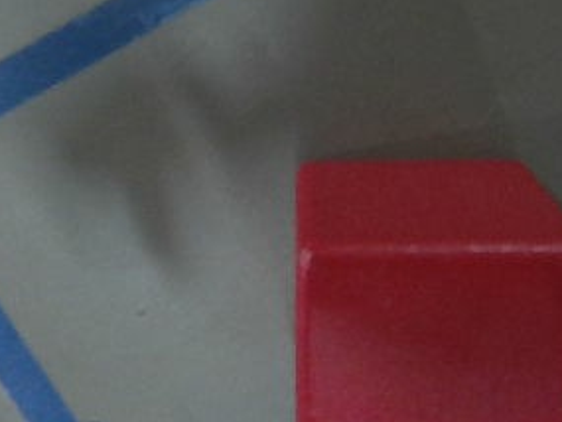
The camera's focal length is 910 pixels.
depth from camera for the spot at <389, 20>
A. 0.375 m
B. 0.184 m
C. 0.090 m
B
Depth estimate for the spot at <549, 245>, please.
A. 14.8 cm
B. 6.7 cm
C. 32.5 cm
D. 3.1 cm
A
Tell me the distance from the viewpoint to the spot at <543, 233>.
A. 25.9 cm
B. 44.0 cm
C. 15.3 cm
C
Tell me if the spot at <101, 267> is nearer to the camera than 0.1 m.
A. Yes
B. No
B
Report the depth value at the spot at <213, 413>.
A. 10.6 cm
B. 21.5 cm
B
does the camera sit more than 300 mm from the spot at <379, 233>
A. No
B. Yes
A
